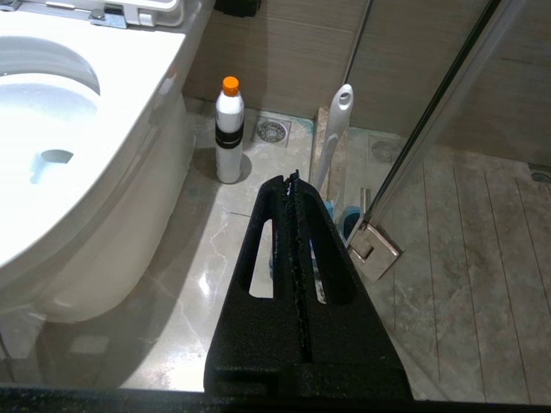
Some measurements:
depth reading for the toilet bowl at (134, 63): 0.50 m
camera depth of the surface at (473, 296): 0.80 m
est. distance the toilet bowl at (134, 63) to the surface at (550, 194): 1.02 m
measured depth of the surface at (550, 194): 0.98 m
depth of the surface at (379, 218): 0.47 m
